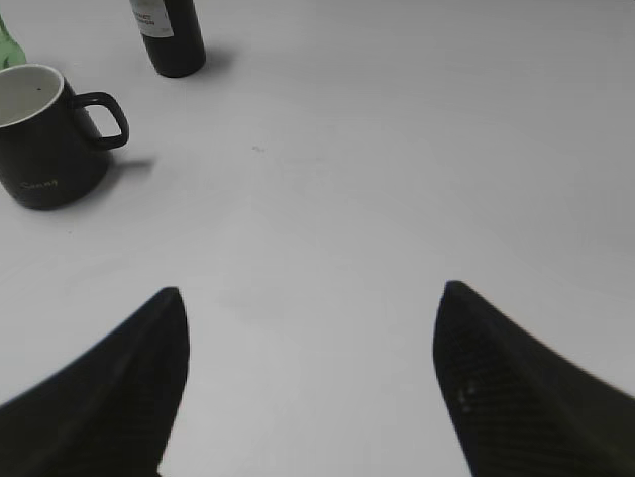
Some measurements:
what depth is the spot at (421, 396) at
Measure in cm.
32
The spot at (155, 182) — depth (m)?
0.44
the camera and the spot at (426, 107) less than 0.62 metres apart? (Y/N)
Y
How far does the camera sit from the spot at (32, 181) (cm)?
40
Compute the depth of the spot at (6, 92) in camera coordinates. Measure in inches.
16
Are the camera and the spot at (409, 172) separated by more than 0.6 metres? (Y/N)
N
